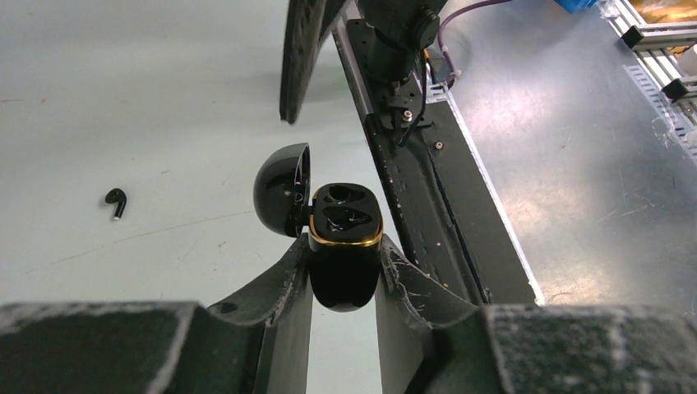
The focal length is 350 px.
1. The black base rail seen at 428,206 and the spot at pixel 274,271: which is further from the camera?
Probably the black base rail seen at 428,206.
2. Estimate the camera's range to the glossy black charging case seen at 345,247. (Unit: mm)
About 98mm from the camera.
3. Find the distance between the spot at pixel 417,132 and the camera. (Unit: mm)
Approximately 451mm.
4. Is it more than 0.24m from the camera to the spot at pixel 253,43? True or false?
true
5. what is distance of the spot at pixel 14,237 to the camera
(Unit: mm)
It's roughly 328mm from the lens.
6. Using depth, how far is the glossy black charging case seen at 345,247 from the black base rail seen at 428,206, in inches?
The distance is about 12.7in.
